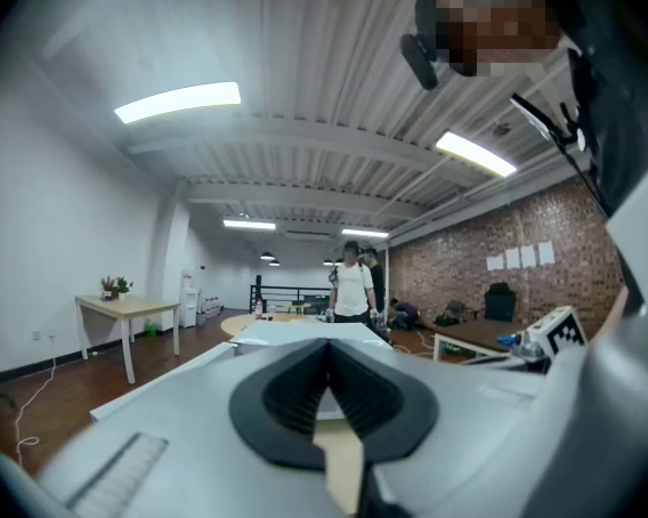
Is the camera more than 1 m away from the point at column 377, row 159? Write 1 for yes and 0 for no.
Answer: 1
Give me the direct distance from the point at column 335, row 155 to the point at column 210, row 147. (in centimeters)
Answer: Roughly 184.5 cm.
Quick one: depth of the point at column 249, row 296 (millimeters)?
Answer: Roughly 5280 mm from the viewpoint.
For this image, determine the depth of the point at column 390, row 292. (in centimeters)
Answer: Roughly 533.5 cm from the viewpoint.
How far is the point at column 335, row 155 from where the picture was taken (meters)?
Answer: Approximately 2.266 m.
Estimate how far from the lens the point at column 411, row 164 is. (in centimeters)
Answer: About 191.4 cm from the camera.
